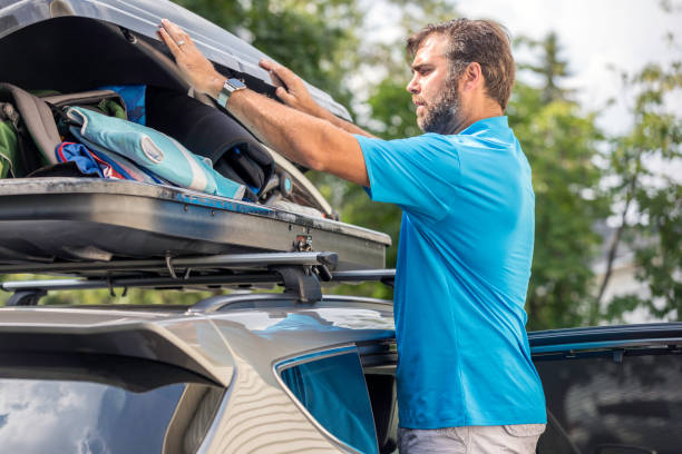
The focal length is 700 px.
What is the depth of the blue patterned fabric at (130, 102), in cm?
260.4
